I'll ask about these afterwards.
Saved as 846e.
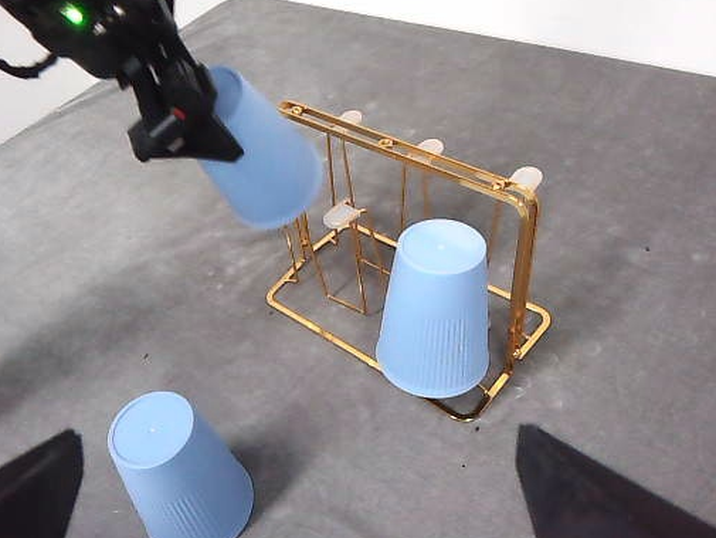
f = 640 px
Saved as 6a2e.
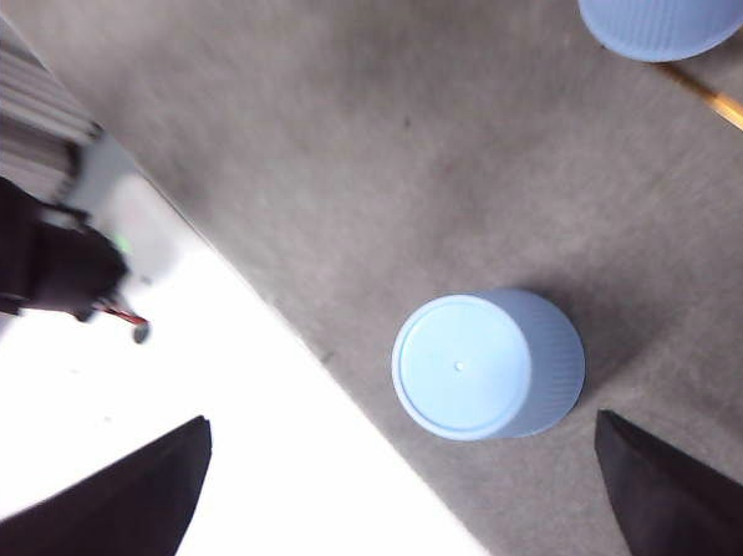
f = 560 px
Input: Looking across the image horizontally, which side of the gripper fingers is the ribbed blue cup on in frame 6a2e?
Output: Right.
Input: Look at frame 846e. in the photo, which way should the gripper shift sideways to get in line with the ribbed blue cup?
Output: Left.
